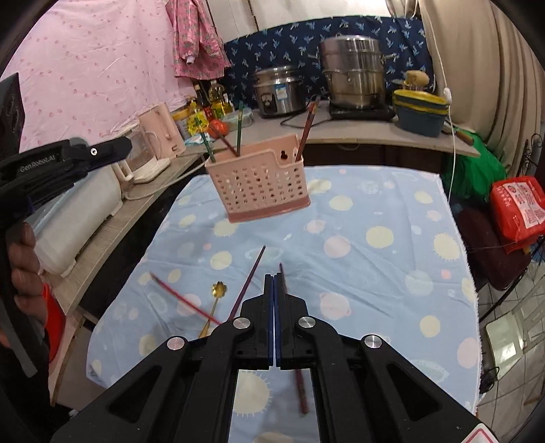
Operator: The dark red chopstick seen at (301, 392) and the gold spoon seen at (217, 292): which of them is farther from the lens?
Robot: the gold spoon
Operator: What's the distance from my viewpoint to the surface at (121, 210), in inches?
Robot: 22.0 in
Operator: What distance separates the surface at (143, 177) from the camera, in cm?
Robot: 64.8 cm
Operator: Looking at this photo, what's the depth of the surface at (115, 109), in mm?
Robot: 641 mm
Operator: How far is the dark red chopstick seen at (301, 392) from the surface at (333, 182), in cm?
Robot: 44.5 cm
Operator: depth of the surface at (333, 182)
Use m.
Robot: 0.495 m
